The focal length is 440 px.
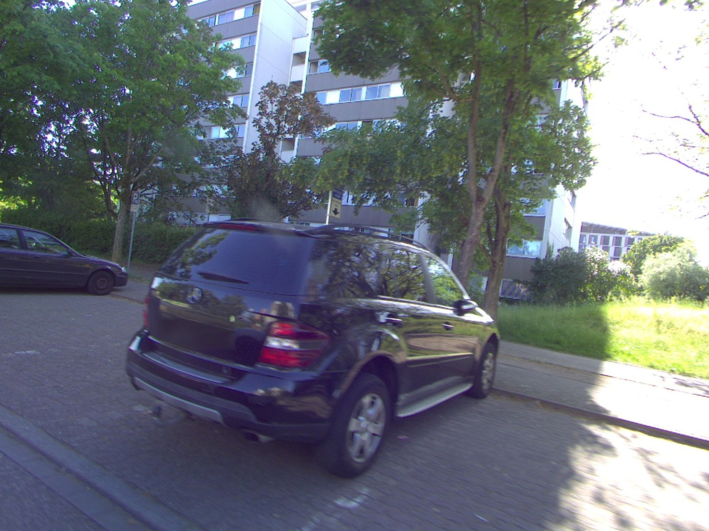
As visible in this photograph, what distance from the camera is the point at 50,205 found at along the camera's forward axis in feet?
94.0

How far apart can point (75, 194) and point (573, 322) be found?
28035 millimetres

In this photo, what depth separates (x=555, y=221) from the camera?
106 feet

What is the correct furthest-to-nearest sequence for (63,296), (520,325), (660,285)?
1. (660,285)
2. (520,325)
3. (63,296)

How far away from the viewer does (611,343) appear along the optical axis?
11000 millimetres

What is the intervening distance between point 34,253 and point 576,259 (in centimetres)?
3018

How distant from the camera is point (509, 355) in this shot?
8825mm

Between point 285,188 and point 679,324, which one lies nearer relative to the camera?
point 679,324

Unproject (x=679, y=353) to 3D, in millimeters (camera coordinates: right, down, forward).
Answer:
(8074, 2114, 10534)

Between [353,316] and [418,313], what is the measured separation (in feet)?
2.68

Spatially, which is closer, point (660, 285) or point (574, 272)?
point (574, 272)

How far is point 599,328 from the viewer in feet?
42.9

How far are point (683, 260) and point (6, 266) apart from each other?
185ft

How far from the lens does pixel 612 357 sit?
10174 millimetres

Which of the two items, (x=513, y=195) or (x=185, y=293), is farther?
(x=513, y=195)

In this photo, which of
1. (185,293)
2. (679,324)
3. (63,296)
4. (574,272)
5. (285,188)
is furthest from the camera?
(574,272)

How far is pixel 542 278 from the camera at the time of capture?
29617 millimetres

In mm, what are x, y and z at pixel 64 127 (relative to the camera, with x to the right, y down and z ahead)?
(-17308, -7918, 26993)

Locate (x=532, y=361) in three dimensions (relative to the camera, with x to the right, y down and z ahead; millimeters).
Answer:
(3485, 1813, 8361)

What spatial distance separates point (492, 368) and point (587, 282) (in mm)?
28353

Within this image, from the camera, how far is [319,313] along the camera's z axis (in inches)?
104

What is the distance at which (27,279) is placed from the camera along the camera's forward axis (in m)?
9.35

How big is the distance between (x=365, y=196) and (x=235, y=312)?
30.6ft
